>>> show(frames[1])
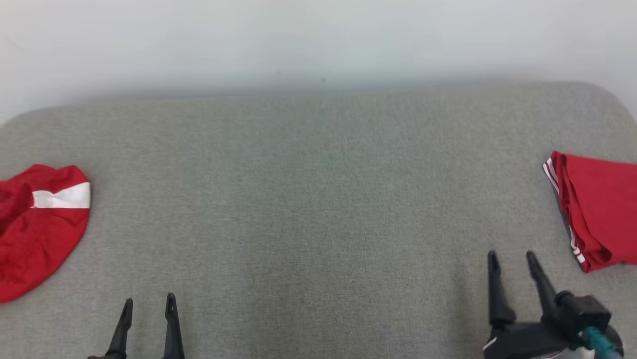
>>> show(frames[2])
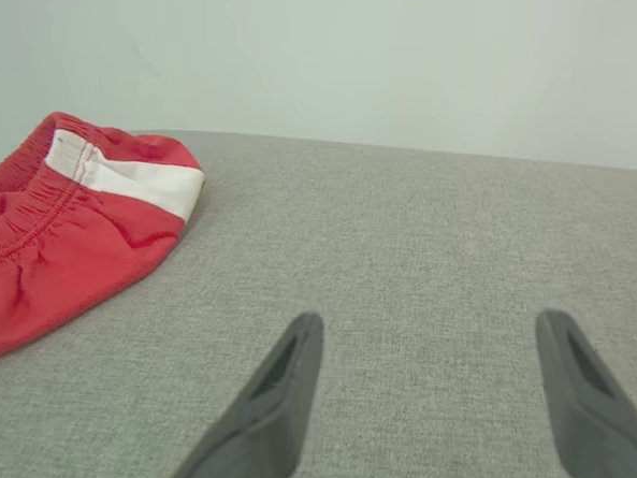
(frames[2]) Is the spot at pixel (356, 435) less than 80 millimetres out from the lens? nope
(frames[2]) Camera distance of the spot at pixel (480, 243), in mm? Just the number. 281
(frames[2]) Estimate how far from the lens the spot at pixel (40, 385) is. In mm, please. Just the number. 221
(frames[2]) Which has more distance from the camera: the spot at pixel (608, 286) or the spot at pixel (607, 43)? spot at pixel (607, 43)
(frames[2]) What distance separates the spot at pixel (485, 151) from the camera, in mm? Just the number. 585
